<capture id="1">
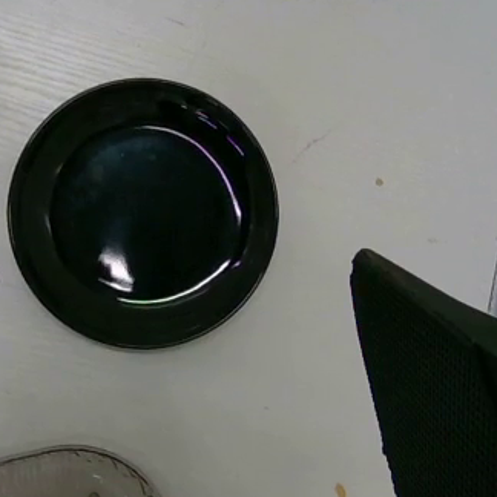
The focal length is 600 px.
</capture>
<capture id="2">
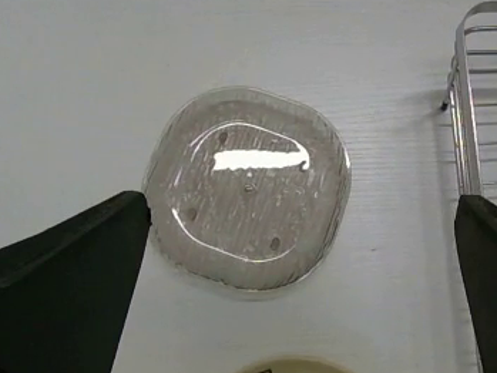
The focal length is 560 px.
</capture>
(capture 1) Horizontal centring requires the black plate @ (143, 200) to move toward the right.
